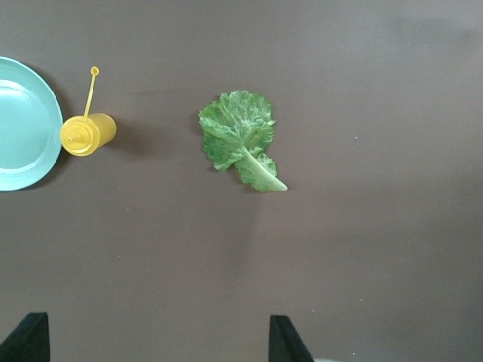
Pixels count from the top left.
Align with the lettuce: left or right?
right
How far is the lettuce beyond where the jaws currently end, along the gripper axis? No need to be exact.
419 millimetres
